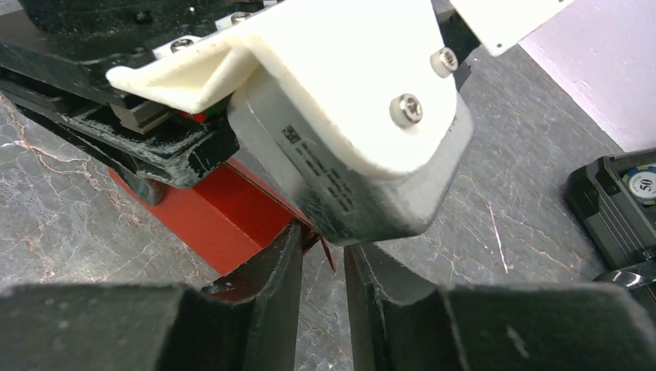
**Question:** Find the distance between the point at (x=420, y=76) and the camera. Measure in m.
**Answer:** About 0.061 meters from the camera.

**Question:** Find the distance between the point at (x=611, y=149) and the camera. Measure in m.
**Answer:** The depth is 0.453 meters.

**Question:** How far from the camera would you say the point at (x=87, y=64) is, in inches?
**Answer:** The camera is 2.9 inches from the point at (x=87, y=64).

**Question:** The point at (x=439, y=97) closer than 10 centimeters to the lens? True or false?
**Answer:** true

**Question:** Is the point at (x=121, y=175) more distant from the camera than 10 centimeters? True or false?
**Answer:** true

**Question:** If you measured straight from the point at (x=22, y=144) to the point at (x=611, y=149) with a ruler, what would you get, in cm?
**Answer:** Around 63.0 centimeters.

